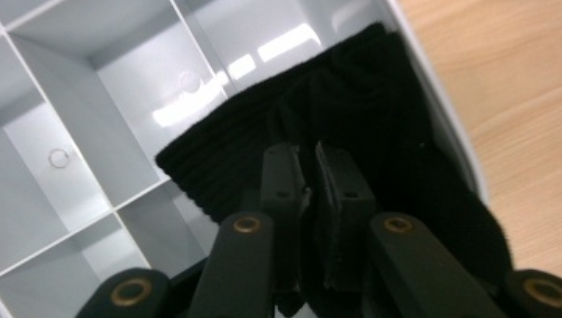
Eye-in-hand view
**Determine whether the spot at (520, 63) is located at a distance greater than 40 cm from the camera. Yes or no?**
No.

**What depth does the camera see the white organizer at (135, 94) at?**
18.0 cm.

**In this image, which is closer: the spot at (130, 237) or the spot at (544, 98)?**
The spot at (130, 237).

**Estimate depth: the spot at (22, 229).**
16.4 cm.

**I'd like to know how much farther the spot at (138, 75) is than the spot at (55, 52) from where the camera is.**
3.2 cm.

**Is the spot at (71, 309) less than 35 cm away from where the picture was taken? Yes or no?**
Yes.

